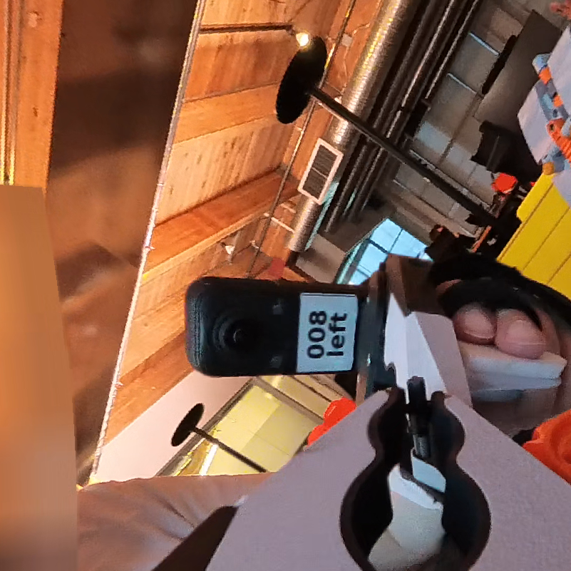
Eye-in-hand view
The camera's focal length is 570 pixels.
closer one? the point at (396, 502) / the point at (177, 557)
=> The point at (177, 557) sits closer.
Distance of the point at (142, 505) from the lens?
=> I'd say 44.5 centimetres.
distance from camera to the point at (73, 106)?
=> 364.8 centimetres.
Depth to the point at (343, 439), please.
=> 10.8 centimetres or so.
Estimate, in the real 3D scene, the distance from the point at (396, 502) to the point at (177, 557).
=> Just about 39.2 centimetres.
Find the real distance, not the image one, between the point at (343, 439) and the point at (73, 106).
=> Roughly 377.2 centimetres in a straight line.
